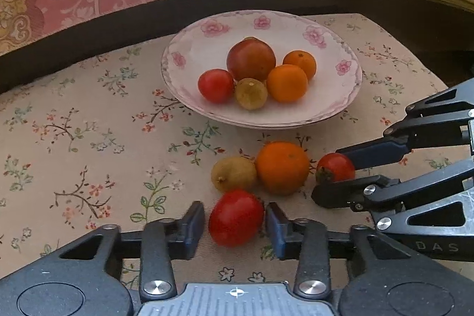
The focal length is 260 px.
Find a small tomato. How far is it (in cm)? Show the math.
Pixel: (216, 86)
Edges: (197, 86), (234, 86)
Apparent span = 234 - 197 = 37 px
Real span ≈ 2.9 cm
Distance from the camera = focal length · real span / apparent span = 260 · 2.9 / 37 = 20.4 cm
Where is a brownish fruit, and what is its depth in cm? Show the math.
Pixel: (234, 174)
Edges: (210, 176), (256, 172)
Apparent span = √((256 - 210)² + (176 - 172)²) = 46 px
Real span ≈ 2.9 cm
Distance from the camera = focal length · real span / apparent span = 260 · 2.9 / 46 = 16.4 cm
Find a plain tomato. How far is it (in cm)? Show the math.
Pixel: (236, 217)
Edges: (219, 245), (252, 194)
Apparent span = √((252 - 219)² + (245 - 194)²) = 61 px
Real span ≈ 3.4 cm
Distance from the camera = focal length · real span / apparent span = 260 · 3.4 / 61 = 14.5 cm
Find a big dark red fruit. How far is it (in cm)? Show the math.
Pixel: (251, 60)
Edges: (226, 58), (276, 60)
Apparent span = √((276 - 226)² + (60 - 58)²) = 50 px
Real span ≈ 4.2 cm
Distance from the camera = focal length · real span / apparent span = 260 · 4.2 / 50 = 21.8 cm
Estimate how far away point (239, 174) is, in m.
0.163
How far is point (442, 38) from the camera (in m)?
0.483
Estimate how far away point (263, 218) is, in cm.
14.8
